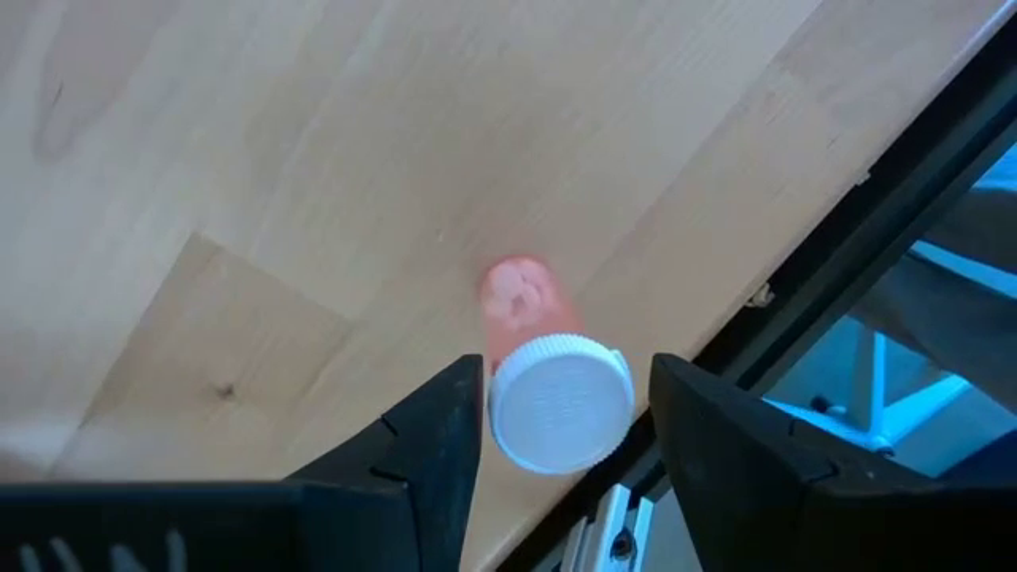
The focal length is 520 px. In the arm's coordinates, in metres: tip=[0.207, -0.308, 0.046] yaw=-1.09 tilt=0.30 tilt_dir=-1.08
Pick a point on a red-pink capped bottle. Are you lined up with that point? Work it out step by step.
Red-pink capped bottle: at (547, 396)
Where the gripper would land: (560, 381)
Gap right in the image ≈ -0.009 m
Gap up in the image ≈ 0.008 m, after correcting for the viewing angle (in raw pixels, the point is below the landing spot)
Image right, in the arm's axes = (cos(yaw), sin(yaw)) = (cos(-1.09), sin(-1.09)) = (0.462, -0.887)
Image up, in the arm's axes = (-sin(yaw), cos(yaw)) = (0.887, 0.462)
Move = gap right × image right + gap up × image up = -0.009 × (0.462, -0.887) + 0.008 × (0.887, 0.462) = (0.003, 0.012) m
Goal = tip + move = (0.207, -0.308) + (0.003, 0.012) = (0.210, -0.296) m
Distance to move = √(0.003² + 0.012²) = 0.012 m
Lined up (within 0.02 m)? 0.012 < 0.02, so yes
